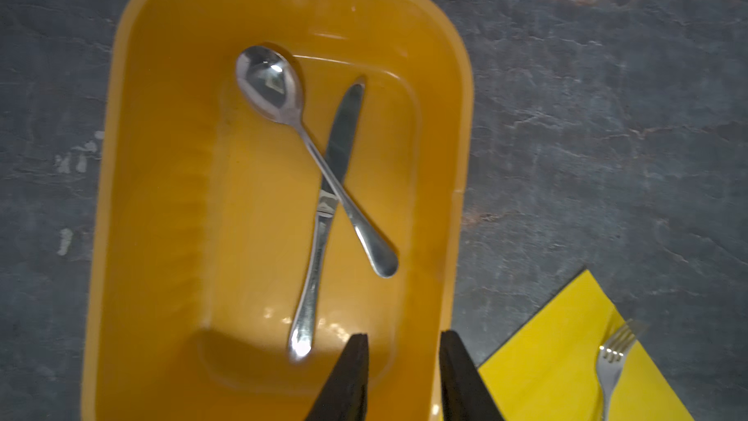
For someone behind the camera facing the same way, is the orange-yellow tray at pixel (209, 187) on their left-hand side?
Yes

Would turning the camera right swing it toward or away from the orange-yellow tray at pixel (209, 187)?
Away from

